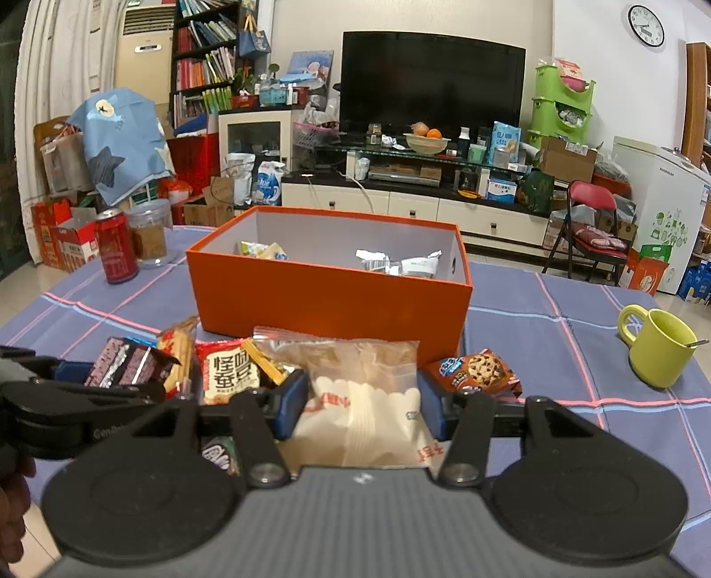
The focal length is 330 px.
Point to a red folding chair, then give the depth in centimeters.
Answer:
(593,195), 120.0 centimeters

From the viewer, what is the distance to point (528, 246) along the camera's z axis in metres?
1.505

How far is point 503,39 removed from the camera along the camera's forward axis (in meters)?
1.477

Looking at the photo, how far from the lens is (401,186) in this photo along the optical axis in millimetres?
1542

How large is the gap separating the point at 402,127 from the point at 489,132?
1.540 ft

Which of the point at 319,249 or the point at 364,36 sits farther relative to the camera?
the point at 364,36

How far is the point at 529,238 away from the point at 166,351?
1.603 meters

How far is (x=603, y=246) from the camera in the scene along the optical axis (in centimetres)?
111.0

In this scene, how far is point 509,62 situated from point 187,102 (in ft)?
6.768

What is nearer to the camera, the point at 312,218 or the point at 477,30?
the point at 312,218

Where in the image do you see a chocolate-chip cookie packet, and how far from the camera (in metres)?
(480, 369), 0.285 metres

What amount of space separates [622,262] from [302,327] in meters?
1.435

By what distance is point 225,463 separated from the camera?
0.181m

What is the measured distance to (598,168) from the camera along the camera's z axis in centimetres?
133.6

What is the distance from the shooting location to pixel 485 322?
1.316 feet

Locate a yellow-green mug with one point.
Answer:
(662, 347)

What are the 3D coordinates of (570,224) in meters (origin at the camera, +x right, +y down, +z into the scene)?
(0.880, -0.313, 1.212)

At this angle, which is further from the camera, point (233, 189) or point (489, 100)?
point (233, 189)

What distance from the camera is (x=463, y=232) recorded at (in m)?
1.542

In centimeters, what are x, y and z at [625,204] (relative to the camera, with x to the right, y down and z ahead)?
(132.4, -47.2, 125.6)
